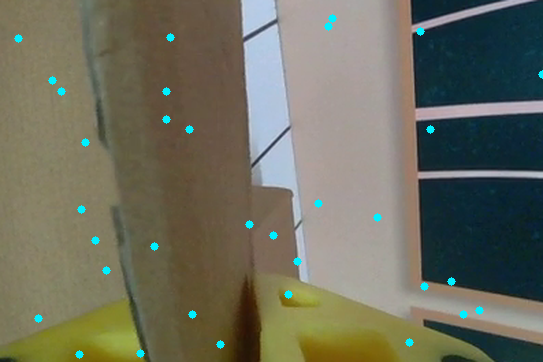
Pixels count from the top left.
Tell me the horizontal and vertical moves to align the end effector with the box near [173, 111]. Left 0.6 cm / up 4.6 cm.
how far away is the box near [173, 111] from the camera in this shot Around 5.8 cm.
